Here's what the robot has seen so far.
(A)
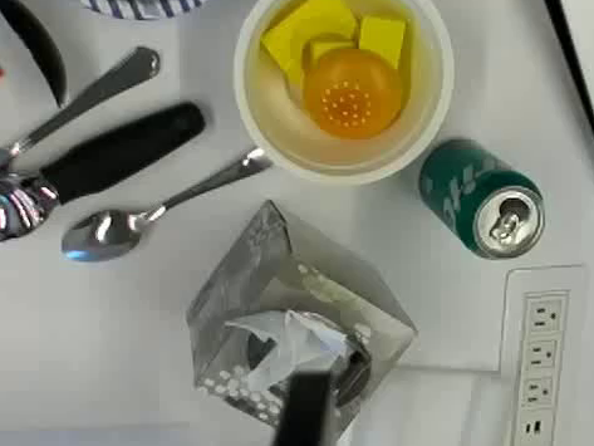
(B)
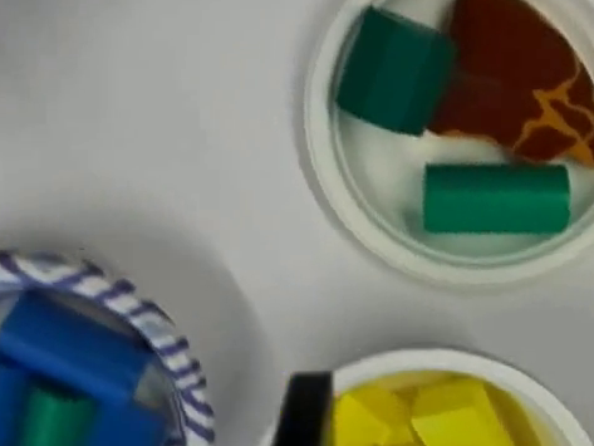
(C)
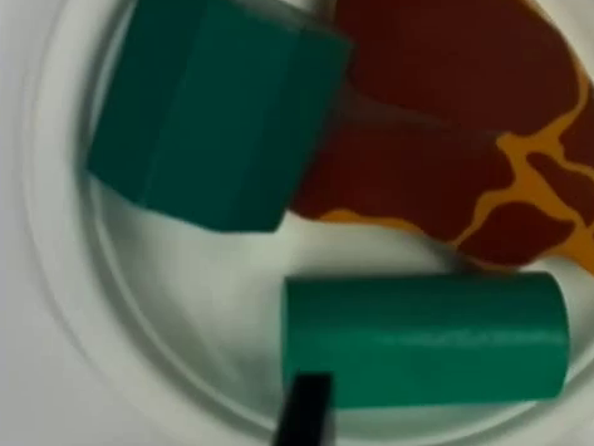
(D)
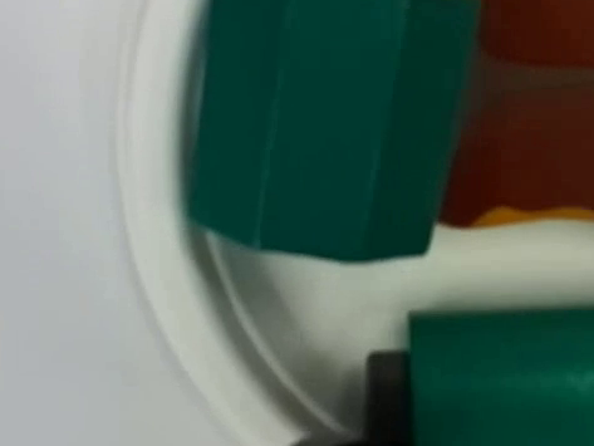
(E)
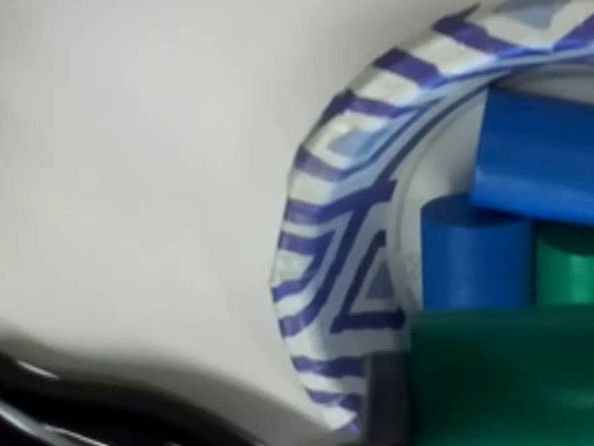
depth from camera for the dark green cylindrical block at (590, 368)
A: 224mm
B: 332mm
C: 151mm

C

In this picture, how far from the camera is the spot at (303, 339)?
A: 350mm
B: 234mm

B

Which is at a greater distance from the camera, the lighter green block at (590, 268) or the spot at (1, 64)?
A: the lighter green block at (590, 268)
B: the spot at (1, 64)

B

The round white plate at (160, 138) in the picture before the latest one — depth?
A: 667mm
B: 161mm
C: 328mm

B

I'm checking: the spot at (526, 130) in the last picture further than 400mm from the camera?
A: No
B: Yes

A

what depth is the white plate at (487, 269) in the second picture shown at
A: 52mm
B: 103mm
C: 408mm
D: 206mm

C

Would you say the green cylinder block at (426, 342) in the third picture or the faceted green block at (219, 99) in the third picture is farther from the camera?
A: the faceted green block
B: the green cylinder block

B

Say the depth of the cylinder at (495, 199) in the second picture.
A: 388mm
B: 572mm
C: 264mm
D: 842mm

A

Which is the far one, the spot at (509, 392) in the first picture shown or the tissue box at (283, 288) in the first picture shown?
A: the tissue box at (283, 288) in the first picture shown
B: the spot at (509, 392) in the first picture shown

B

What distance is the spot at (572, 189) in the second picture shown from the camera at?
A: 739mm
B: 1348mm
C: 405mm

C

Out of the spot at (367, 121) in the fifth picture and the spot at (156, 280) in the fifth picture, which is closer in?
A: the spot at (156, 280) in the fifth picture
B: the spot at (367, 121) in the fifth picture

B

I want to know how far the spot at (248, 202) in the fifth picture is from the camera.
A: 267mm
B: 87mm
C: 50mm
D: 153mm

A

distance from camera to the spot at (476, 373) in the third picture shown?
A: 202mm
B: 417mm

A

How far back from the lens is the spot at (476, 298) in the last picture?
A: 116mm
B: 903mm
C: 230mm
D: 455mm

C

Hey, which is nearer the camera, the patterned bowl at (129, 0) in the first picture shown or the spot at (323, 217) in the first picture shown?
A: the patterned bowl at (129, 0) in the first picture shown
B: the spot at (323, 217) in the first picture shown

A

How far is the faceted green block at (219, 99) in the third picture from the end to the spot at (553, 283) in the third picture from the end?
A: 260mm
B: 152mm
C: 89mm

C

